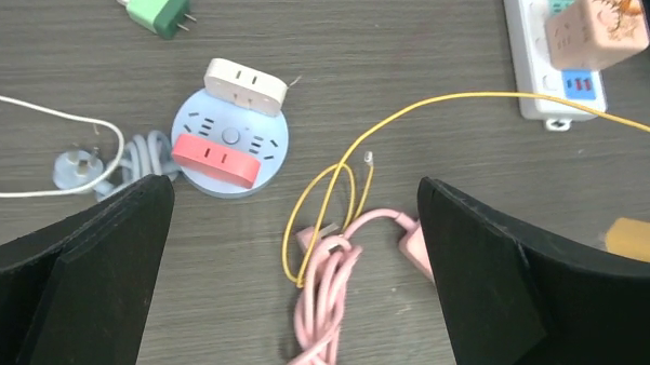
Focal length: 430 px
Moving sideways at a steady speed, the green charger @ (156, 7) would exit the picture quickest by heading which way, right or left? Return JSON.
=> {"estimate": "left"}
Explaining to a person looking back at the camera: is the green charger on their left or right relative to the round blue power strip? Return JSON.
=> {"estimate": "right"}
